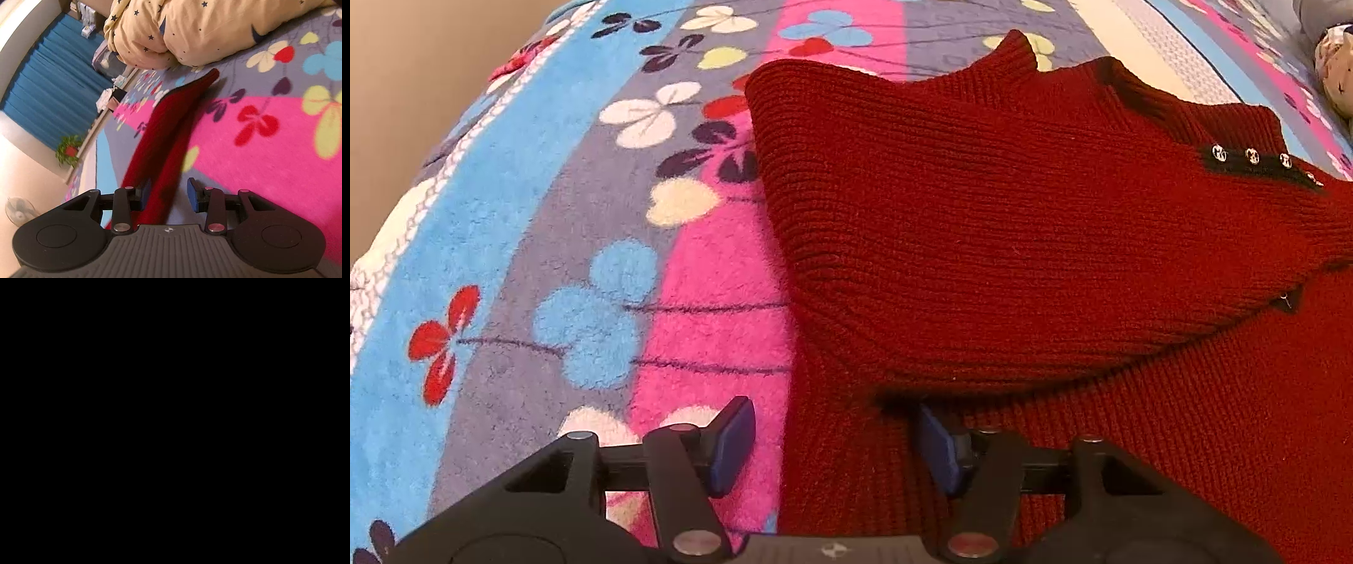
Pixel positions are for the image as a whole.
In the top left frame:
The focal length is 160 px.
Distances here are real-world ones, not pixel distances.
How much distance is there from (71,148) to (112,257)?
2.06m

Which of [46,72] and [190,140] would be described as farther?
[46,72]

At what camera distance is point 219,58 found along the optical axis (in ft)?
0.91

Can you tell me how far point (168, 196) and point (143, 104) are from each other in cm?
43.8

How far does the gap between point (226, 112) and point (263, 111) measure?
0.06 m

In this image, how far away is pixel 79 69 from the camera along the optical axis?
6.126 feet

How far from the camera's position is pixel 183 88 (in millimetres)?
210

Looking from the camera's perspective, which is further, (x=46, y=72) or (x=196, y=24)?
(x=46, y=72)

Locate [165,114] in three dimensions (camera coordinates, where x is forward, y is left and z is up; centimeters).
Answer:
(20.6, 0.6, 3.7)

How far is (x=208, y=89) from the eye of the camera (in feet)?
0.87

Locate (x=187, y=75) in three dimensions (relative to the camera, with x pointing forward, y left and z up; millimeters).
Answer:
(391, -47, 177)

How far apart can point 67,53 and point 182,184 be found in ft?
8.40

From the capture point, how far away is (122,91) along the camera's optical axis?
161.5 cm

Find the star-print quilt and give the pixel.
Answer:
(192, 32)

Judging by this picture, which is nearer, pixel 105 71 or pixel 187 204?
pixel 187 204

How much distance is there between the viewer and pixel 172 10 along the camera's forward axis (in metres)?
0.22

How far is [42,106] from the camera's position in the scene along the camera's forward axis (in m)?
1.77

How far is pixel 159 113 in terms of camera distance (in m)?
0.21
